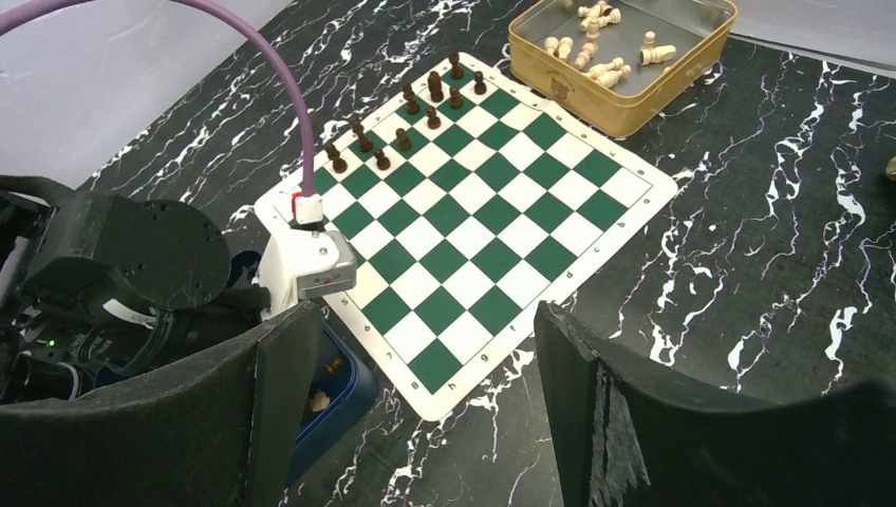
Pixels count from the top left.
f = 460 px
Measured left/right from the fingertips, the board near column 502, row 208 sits 7 centimeters right.
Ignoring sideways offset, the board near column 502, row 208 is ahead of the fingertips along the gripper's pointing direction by 26 centimeters.
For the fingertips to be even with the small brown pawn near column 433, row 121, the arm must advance 39 centimeters.
